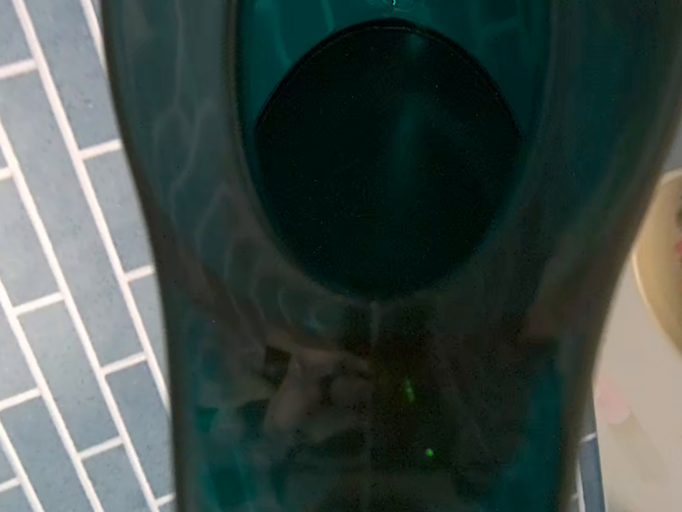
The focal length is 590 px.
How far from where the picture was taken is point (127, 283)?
458 mm

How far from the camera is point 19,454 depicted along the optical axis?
478mm

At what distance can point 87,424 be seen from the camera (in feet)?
1.595

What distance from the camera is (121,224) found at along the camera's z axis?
44.2cm

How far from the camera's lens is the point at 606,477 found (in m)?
0.609

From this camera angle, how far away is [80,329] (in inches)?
18.18

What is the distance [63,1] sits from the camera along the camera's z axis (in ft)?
1.290

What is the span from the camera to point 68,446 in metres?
0.488

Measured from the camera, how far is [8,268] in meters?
0.433
